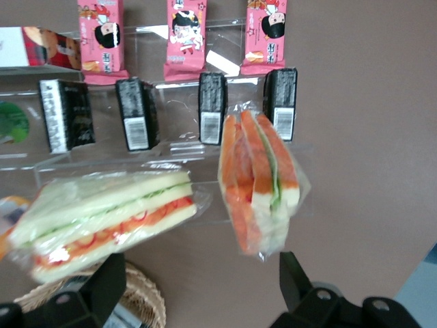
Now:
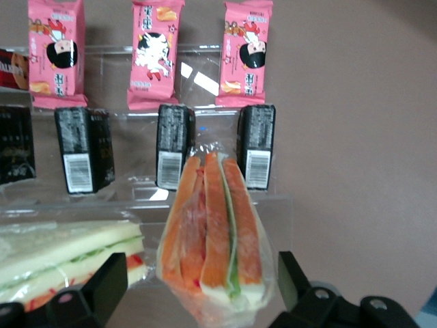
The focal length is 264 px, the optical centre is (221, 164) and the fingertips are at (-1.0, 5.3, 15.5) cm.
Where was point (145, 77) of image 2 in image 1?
[180, 52]
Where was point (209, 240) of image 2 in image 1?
[255, 167]
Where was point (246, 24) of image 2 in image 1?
out of view
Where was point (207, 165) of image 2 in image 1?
[243, 119]
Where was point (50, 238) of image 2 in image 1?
[125, 180]
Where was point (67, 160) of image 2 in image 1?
[127, 123]
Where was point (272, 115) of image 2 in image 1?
[295, 76]
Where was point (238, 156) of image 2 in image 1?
[266, 114]
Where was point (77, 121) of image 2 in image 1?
[134, 90]
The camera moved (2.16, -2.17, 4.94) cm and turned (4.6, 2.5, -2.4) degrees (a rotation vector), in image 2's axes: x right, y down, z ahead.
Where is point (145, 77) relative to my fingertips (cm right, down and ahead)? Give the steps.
Same point in image 1: (180, 52)
Lens distortion: small
Without the rotation = (180, 52) rotated by (-4.6, -2.5, 2.4) degrees = (174, 74)
Parallax in x = 174 - 145 = 29 px
Pixels from centre = 174 - 221 = -47 px
Depth = (focal length · move right - pixels from centre · move ahead) / parallax = (264 · 2.16 - (-47) · 4.94) / 29 = (570.24 - (-232.18)) / 29 = 802.42 / 29 = 27.7 cm
Right of the camera = (x - centre x) · depth / focal length = (145 - 221) · 27.7 / 264 = -8.0 cm
Down from the camera = (y - centre y) · depth / focal length = (77 - 164) · 27.7 / 264 = -9.1 cm
From the fingertips = (right, down, depth) - fingertips = (-8.0, -9.1, 27.7) - (-1.0, 5.3, 15.5) = (-7.0, -14.4, 12.2) cm
Between the fingers? no
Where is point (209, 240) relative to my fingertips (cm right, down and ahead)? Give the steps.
Same point in image 1: (255, 167)
Lens distortion: small
Without the rotation = (255, 167) rotated by (-4.6, -2.5, 2.4) degrees = (243, 189)
Parallax in y = 189 - 240 = -51 px
Pixels from centre = 189 - 164 = 25 px
Depth = (focal length · move down - pixels from centre · move ahead) / parallax = (264 · (-2.17) - 25 · 4.94) / (-51) = (-572.88 - 123.5) / (-51) = -696.38 / (-51) = 13.7 cm
Right of the camera = (x - centre x) · depth / focal length = (209 - 221) · 13.7 / 264 = -0.6 cm
Down from the camera = (y - centre y) · depth / focal length = (240 - 164) · 13.7 / 264 = 3.9 cm
From the fingertips = (right, down, depth) - fingertips = (-0.6, 3.9, 13.7) - (-1.0, 5.3, 15.5) = (0.4, -1.4, -1.8) cm
Between the fingers? maybe
